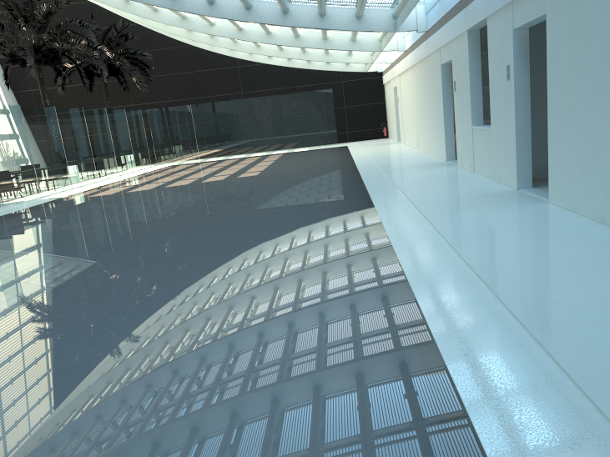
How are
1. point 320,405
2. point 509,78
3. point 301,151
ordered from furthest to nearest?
point 301,151
point 509,78
point 320,405

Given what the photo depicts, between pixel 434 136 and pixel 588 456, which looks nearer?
pixel 588 456

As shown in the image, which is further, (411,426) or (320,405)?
(320,405)

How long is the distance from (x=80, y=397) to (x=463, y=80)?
1265 cm

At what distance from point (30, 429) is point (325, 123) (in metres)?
34.7

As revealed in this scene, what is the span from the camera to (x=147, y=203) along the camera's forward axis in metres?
16.8

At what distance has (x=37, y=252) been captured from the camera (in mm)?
10876

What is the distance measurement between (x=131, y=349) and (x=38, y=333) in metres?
1.21

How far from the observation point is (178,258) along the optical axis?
8.88m

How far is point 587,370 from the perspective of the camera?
3.57m

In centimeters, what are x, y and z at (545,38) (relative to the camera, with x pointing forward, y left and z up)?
(1204, -380, 294)

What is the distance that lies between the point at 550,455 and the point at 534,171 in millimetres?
10124

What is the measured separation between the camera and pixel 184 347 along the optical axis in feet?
16.5

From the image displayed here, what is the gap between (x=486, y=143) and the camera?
44.3 ft

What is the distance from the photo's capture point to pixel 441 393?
362cm

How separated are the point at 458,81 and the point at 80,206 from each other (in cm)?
930

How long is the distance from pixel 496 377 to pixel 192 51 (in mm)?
37084

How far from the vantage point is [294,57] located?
106ft

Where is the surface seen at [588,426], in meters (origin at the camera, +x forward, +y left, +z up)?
(2.98, -1.22, -0.84)

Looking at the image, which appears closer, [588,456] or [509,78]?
[588,456]

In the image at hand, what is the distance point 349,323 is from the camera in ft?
16.8

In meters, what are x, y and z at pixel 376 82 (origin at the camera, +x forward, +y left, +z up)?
(38.85, -3.69, 7.24)

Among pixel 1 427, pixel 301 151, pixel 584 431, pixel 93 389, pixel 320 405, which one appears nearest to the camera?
pixel 584 431
